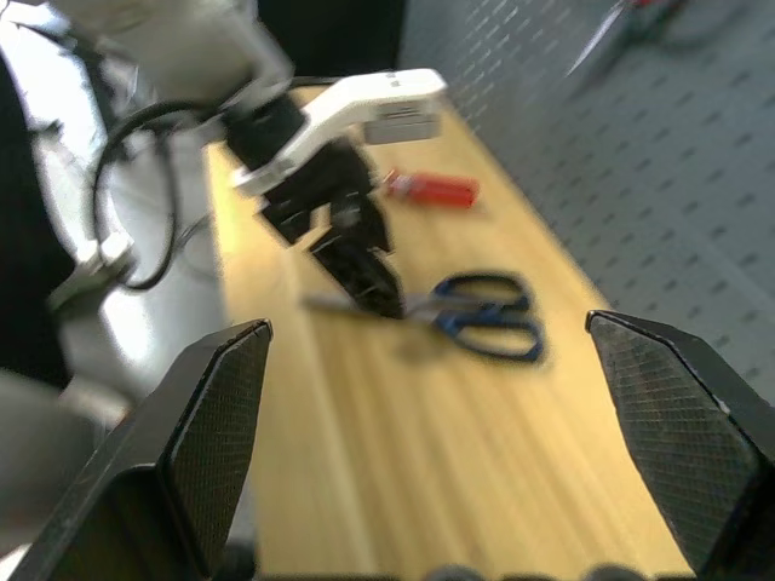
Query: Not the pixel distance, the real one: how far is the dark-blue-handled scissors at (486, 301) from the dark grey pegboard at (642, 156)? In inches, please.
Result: 5.7
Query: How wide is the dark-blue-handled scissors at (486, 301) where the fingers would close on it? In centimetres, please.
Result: 9.5
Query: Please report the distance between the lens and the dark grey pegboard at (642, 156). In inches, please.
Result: 12.5
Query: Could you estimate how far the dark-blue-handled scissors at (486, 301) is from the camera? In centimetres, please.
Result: 35.6
